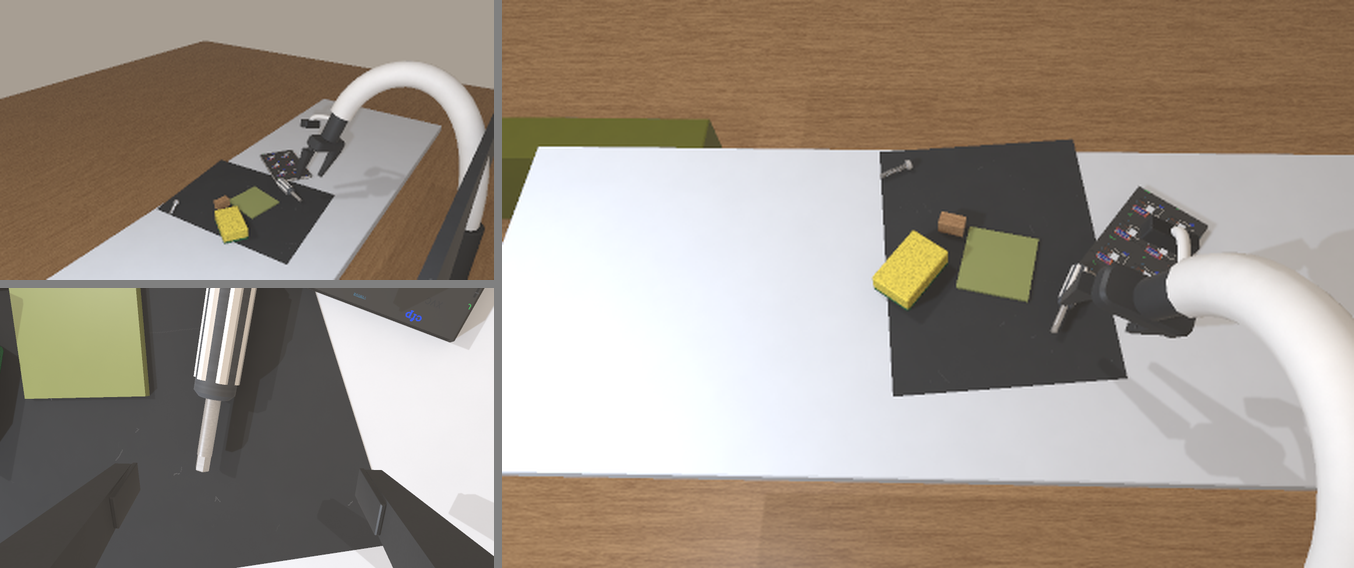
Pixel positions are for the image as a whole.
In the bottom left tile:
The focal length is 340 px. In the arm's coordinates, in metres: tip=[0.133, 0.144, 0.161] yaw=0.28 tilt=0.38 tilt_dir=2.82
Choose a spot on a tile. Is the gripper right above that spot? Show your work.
Tile: pixel (80, 342)
Going straight down, the gripper lands at: (282, 445)
Error right in the image ~ -0.143 m
Error up in the image ~ 0.061 m
Image right, in the arm's axes = (cos(yaw), sin(yaw)) = (cos(0.28), sin(0.28)) = (0.961, 0.276)
Image up, in the arm's axes = (-sin(yaw), cos(yaw)) = (-0.276, 0.961)
Move = error right * image right + error up * image up = -0.143 * (0.961, 0.276) + 0.061 * (-0.276, 0.961) = (-0.154, 0.019) m
New position = tip + move = (0.133, 0.144) + (-0.154, 0.019) = (-0.021, 0.163) m
Length of the move = sqrt((-0.154)**2 + 0.019**2) = 0.155 m
Lined up (within 0.02 m)? 0.155 >= 0.02, so no
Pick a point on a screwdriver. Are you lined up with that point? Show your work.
Screwdriver: pixel (221, 357)
Going straight down, the gripper lands at: (282, 445)
Error right in the image ~ -0.030 m
Error up in the image ~ 0.051 m
Image right, in the arm's axes = (cos(yaw), sin(yaw)) = (cos(0.28), sin(0.28)) = (0.961, 0.276)
Image up, in the arm's axes = (-sin(yaw), cos(yaw)) = (-0.276, 0.961)
Move = error right * image right + error up * image up = -0.030 * (0.961, 0.276) + 0.051 * (-0.276, 0.961) = (-0.043, 0.041) m
New position = tip + move = (0.133, 0.144) + (-0.043, 0.041) = (0.090, 0.185) m
Length of the move = sqrt((-0.043)**2 + 0.041**2) = 0.059 m
Lined up (within 0.02 m)? 0.059 >= 0.02, so no
